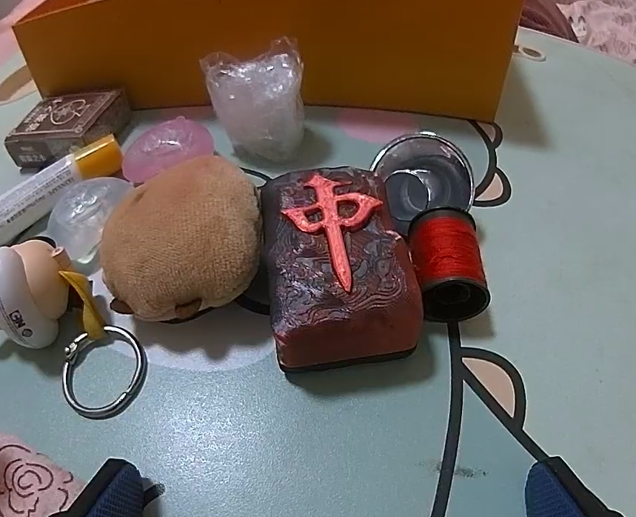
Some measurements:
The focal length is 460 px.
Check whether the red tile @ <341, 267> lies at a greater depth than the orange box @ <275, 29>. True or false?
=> False.
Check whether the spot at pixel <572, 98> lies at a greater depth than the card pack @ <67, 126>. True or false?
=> True.
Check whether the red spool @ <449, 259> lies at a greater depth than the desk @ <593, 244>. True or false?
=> False.
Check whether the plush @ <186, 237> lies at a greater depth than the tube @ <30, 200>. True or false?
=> False.
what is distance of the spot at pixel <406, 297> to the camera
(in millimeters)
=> 109 mm.
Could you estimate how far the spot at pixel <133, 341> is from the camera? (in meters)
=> 0.131 m.
